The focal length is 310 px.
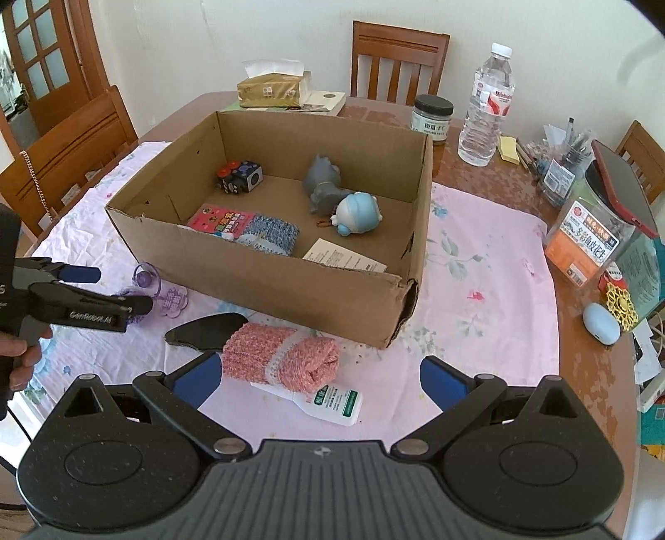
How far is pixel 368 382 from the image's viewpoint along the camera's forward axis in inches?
9.99

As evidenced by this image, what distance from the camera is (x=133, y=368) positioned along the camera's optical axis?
0.26 metres

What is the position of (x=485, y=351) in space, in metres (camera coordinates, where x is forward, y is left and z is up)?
(0.264, -0.157, -0.064)

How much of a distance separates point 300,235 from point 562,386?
1.029 ft

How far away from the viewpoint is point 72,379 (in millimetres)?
245

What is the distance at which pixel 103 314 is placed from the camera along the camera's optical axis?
0.610 feet

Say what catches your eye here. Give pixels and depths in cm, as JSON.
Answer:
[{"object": "pink knit roll", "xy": [283, 357], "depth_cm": 21.5}, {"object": "tissue box", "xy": [272, 89], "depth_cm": 50.5}, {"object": "blue knit roll", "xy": [272, 235], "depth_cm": 30.3}, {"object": "pink card", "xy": [220, 220], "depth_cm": 35.5}, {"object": "white bottle", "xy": [333, 401], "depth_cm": 22.8}, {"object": "cardboard box", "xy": [266, 274], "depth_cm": 22.4}]

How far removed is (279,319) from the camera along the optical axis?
28.7cm

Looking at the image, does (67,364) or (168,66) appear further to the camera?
(168,66)

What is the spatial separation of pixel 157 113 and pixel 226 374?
203.5cm

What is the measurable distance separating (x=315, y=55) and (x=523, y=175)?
1.10m

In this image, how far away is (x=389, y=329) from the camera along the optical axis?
0.24m

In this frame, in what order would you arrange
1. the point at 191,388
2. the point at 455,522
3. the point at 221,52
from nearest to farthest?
the point at 455,522 < the point at 191,388 < the point at 221,52

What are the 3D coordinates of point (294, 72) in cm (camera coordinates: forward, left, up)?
(50.5, 5.3, 42.1)

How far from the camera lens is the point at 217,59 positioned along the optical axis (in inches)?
46.91

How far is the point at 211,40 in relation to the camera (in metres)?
1.10

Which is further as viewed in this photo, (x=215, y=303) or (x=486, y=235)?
(x=486, y=235)

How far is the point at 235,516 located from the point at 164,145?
0.63 meters
